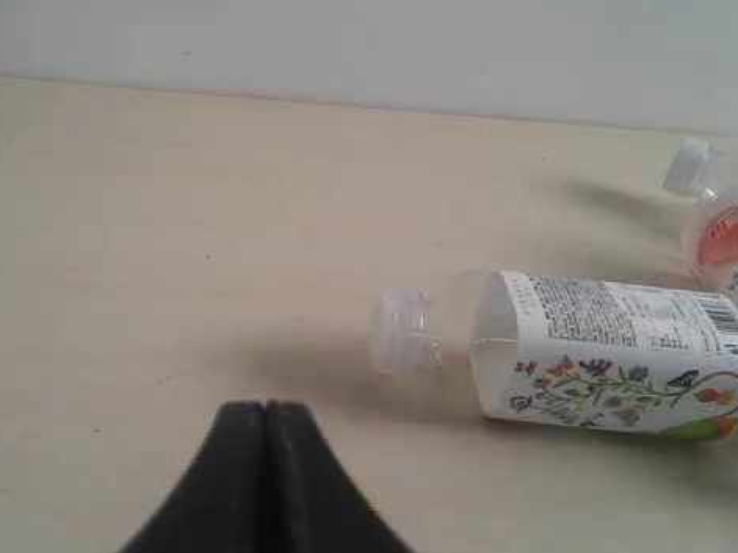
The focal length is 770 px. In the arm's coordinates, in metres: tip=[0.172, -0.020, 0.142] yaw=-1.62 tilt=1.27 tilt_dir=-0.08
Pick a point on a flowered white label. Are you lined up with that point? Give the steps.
Flowered white label: at (611, 356)
Spot straight below the gripper: below the image
Gap right in the image ≈ 0.164 m
Gap up in the image ≈ 0.164 m
Image right, in the arm's axes = (cos(yaw), sin(yaw)) = (cos(-1.62), sin(-1.62)) = (-0.049, -0.999)
Image up, in the arm's axes = (-sin(yaw), cos(yaw)) = (0.999, -0.049)
Move = gap right × image right + gap up × image up = 0.164 × (-0.049, -0.999) + 0.164 × (0.999, -0.049) = (0.156, -0.172) m
Goal = tip + move = (0.172, -0.020) + (0.156, -0.172) = (0.328, -0.192) m
Length of the move = √(0.156² + (-0.172)²) = 0.232 m
Lined up (within 0.02 m)? 0.232 ≥ 0.02, so no
